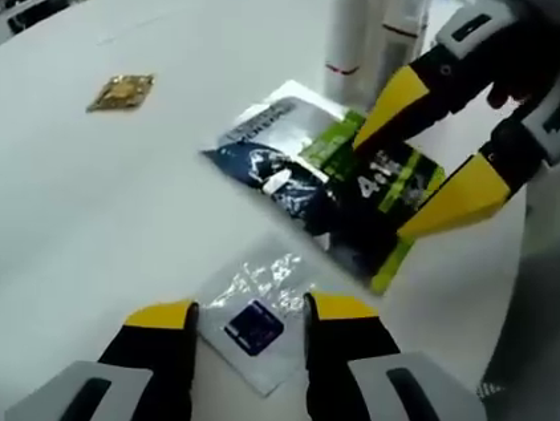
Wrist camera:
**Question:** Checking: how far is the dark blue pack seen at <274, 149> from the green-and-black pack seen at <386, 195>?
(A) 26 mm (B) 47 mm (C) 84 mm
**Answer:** C

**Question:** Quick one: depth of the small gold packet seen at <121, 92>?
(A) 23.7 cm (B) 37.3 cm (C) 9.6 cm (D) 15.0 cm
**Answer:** A

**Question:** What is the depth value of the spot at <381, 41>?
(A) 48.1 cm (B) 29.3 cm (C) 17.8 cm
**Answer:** C

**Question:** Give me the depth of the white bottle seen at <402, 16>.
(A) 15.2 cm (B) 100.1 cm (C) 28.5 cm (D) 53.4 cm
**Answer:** A

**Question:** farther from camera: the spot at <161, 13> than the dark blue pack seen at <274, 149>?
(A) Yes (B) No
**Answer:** A

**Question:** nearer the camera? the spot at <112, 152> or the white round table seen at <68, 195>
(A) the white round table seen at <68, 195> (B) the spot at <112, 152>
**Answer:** A

